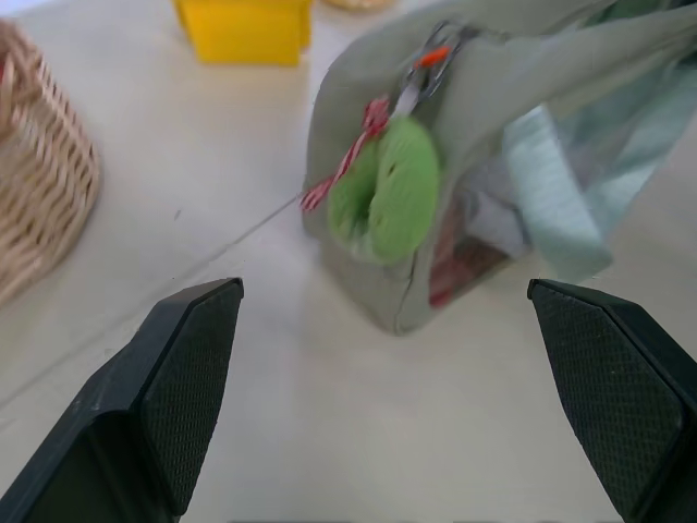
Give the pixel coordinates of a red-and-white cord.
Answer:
[343,165]

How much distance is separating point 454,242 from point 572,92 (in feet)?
0.320

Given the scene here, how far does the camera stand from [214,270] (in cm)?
27.5

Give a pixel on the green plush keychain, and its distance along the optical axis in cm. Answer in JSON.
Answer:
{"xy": [382, 195], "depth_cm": 15.4}

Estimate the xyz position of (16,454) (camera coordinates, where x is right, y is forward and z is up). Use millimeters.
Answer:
(-166, 210, -95)

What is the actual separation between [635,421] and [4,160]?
27.2 cm

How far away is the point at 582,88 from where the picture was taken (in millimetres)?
162

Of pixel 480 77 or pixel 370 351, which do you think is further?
pixel 370 351

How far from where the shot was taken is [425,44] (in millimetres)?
164

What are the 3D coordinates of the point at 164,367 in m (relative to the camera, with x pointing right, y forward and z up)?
(-0.028, 0.064, -0.016)

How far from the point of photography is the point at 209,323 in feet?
0.264

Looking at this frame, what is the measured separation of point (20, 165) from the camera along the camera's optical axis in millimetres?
220

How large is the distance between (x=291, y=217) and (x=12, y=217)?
0.159m

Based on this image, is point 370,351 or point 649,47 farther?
point 370,351

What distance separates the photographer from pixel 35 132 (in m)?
0.228

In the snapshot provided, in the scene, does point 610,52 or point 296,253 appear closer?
point 610,52

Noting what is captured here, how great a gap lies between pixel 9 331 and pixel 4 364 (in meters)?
0.020

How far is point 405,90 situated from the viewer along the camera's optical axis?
158mm

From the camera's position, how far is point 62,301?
0.256 m
